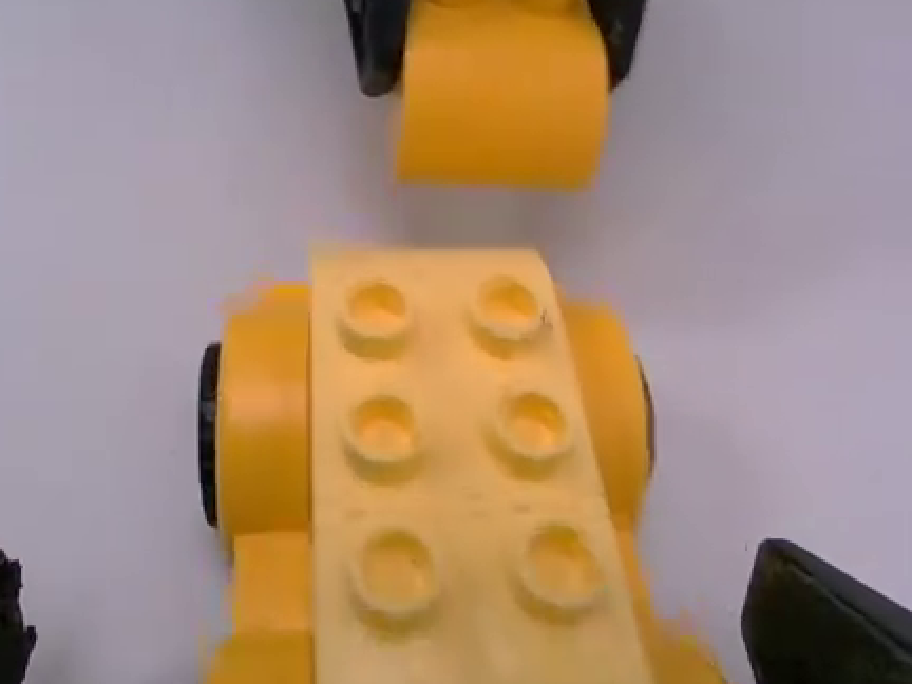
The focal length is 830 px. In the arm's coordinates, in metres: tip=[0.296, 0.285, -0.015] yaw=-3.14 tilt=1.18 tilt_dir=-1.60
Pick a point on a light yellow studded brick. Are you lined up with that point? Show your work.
Light yellow studded brick: pixel (446, 490)
Going straight down, the gripper lands at: (384, 594)
Gap right in the image ≈ 0.006 m
Gap up in the image ≈ 0.005 m
Image right, in the arm's axes = (cos(yaw), sin(yaw)) = (cos(-3.14), sin(-3.14)) = (-1.000, -0.002)
Image up, in the arm's axes = (-sin(yaw), cos(yaw)) = (0.002, -1.000)
Move = gap right * image right + gap up * image up = 0.006 * (-1.000, -0.002) + 0.005 * (0.002, -1.000) = (-0.006, -0.005) m
New position = tip + move = (0.296, 0.285) + (-0.006, -0.005) = (0.290, 0.280) m
Distance to move = sqrt((-0.006)^2 + (-0.005)^2) = 0.008 m
Lined up (within 0.02 m)? 0.008 < 0.02, so yes
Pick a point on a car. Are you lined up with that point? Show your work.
Car: pixel (429, 406)
Going straight down, the gripper lands at: (384, 594)
Gap right in the image ≈ 0.004 m
Gap up in the image ≈ 0.016 m
Image right, in the arm's axes = (cos(yaw), sin(yaw)) = (cos(-3.14), sin(-3.14)) = (-1.000, -0.002)
Image up, in the arm's axes = (-sin(yaw), cos(yaw)) = (0.002, -1.000)
Move = gap right * image right + gap up * image up = 0.004 * (-1.000, -0.002) + 0.016 * (0.002, -1.000) = (-0.004, -0.016) m
New position = tip + move = (0.296, 0.285) + (-0.004, -0.016) = (0.292, 0.269) m
Distance to move = sqrt((-0.004)^2 + (-0.016)^2) = 0.016 m
Lined up (within 0.02 m)? 0.016 < 0.02, so yes
